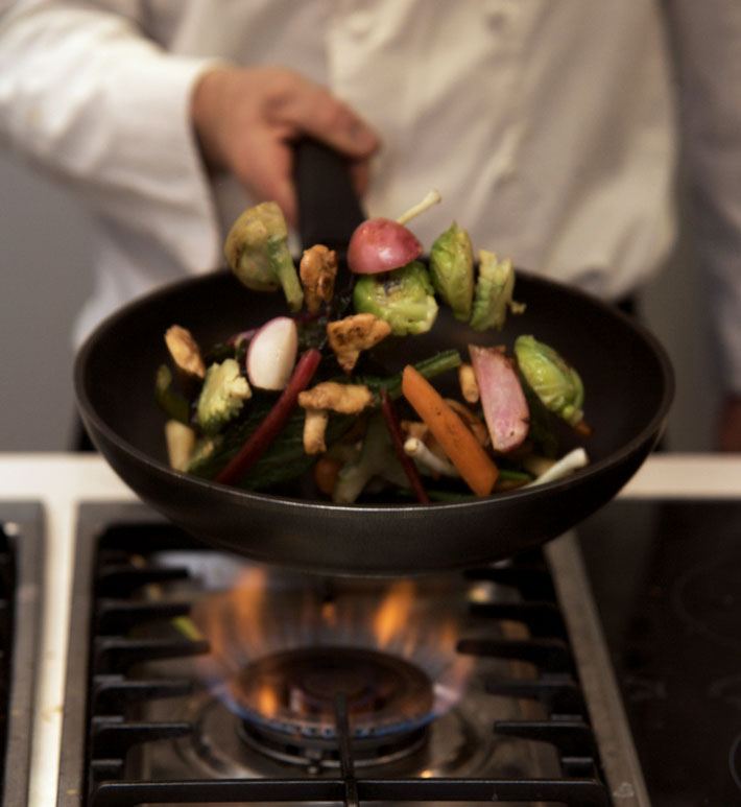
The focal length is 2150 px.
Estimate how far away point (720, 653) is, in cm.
109.4
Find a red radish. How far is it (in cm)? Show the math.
Location: (500, 398)
Edges: (486, 348), (515, 448)
Size in the image = √((515 − 486)² + (448 − 348)²) = 104 px
Actual size ≈ 4.8 cm
Depth = focal length × actual size / size in the image = 2150 × 4.8 / 104 = 99.2 cm
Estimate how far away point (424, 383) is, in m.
0.981
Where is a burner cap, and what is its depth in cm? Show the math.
Location: (311, 705)
Edges: (230, 698), (432, 709)
Size in the image = √((432 − 230)² + (709 − 698)²) = 202 px
Actual size ≈ 9.8 cm
Depth = focal length × actual size / size in the image = 2150 × 9.8 / 202 = 104.3 cm
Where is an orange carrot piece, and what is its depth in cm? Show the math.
Location: (450, 432)
Edges: (404, 368), (491, 492)
Size in the image = √((491 − 404)² + (492 − 368)²) = 151 px
Actual size ≈ 6.9 cm
Depth = focal length × actual size / size in the image = 2150 × 6.9 / 151 = 98.2 cm
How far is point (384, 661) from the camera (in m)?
1.074
